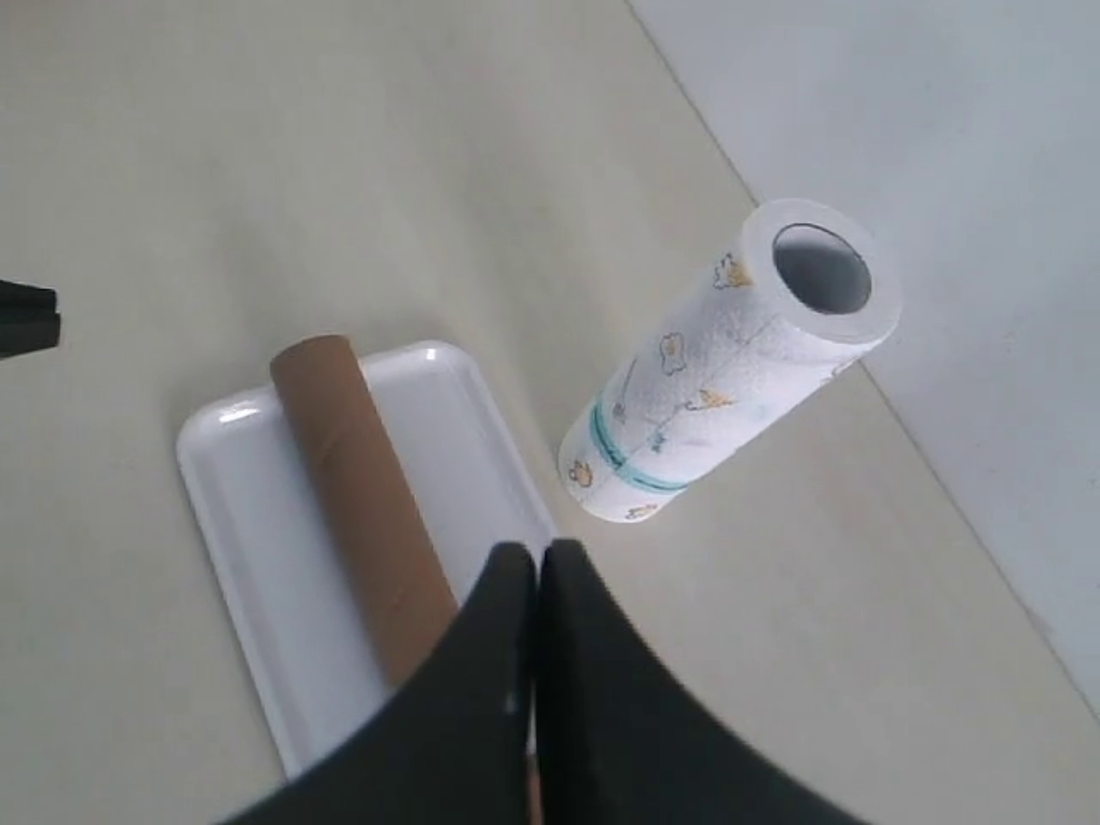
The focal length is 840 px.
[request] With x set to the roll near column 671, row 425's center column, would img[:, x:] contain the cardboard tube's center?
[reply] No
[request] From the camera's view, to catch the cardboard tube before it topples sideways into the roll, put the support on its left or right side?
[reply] Right
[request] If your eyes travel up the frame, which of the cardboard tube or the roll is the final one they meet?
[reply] The roll
